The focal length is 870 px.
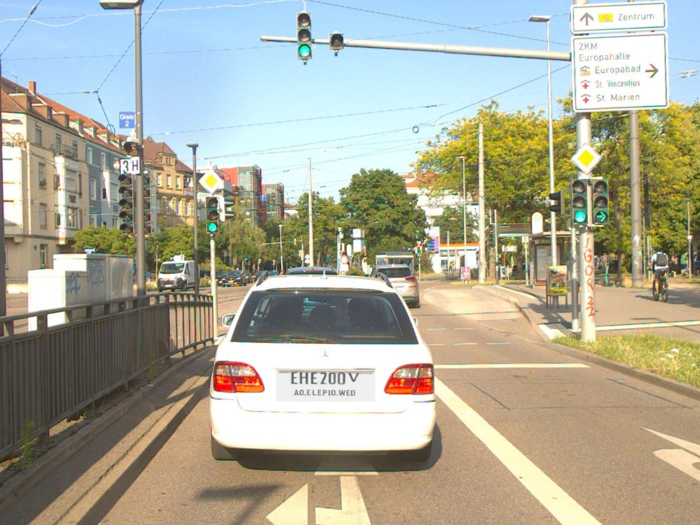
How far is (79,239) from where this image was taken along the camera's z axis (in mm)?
76719

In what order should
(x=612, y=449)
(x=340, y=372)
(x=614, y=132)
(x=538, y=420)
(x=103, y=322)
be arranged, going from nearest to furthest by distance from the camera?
(x=340, y=372) < (x=612, y=449) < (x=103, y=322) < (x=538, y=420) < (x=614, y=132)

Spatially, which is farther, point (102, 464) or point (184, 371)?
point (184, 371)

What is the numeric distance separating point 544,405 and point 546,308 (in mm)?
16502

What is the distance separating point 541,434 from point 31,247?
70.4 meters

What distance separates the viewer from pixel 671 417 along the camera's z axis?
921 centimetres

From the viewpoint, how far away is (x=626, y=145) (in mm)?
46544

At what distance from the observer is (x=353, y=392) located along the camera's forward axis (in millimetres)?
6056

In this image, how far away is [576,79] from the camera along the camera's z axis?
16.4 meters

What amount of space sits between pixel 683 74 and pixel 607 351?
16.8 m

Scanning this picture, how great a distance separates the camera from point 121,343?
9017mm

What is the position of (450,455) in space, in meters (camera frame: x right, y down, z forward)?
(0.79, 1.44, 6.81)

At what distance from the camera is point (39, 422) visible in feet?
20.0

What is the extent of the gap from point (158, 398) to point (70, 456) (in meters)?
3.10

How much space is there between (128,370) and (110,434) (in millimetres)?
1964

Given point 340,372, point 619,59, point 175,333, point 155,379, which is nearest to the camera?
point 340,372

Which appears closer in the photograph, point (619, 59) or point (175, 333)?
point (175, 333)

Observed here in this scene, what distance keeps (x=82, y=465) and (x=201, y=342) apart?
9.46 metres

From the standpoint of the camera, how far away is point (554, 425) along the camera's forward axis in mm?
8770

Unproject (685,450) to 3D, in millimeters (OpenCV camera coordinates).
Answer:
(2902, 1545, 7562)

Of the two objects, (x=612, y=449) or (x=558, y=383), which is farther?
(x=558, y=383)

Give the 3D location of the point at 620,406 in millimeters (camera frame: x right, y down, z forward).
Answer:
(3064, 1553, 9890)

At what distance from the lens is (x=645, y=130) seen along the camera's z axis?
4745cm
